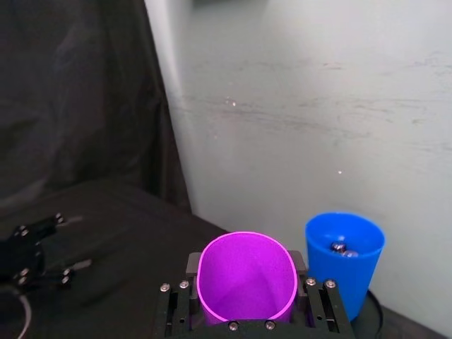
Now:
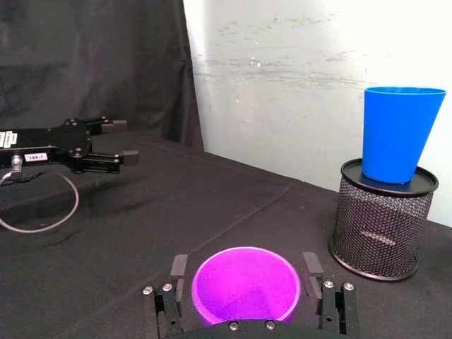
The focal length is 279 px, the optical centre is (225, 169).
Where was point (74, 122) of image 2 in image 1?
[24, 230]
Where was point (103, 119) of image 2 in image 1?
[57, 217]
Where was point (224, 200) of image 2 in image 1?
hidden
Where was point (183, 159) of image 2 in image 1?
[156, 221]
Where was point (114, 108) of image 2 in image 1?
[87, 158]
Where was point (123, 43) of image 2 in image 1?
[92, 92]
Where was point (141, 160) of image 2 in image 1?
[113, 224]
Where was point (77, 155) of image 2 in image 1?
[22, 280]
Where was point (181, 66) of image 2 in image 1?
[156, 104]
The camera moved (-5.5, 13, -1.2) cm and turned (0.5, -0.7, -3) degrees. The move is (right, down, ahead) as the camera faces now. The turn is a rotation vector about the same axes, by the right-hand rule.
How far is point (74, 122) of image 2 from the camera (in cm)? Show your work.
Same point in image 1: (24, 230)
Lens distortion: small
Without the rotation = (24, 230) rotated by (-0.5, 0.7, 3) degrees = (26, 222)
Parallax in y = 222 - 122 = 100 px
Pixels from centre = 222 - 169 = 53 px
Depth = (focal length · move down - pixels from centre · move ahead) / parallax = (279 · 13 - 53 · (-1.2)) / 100 = (3627 - (-63.6)) / 100 = 3690.6 / 100 = 36.9 cm
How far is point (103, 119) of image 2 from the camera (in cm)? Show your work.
Same point in image 1: (57, 217)
Lens distortion: small
Without the rotation = (57, 217) rotated by (-0.5, 0.7, 3) degrees = (59, 210)
Parallax in y = 210 - 119 = 91 px
Pixels from centre = 210 - 169 = 41 px
Depth = (focal length · move down - pixels from centre · move ahead) / parallax = (279 · 13 - 41 · (-1.2)) / 91 = (3627 - (-49.2)) / 91 = 3676.2 / 91 = 40.4 cm
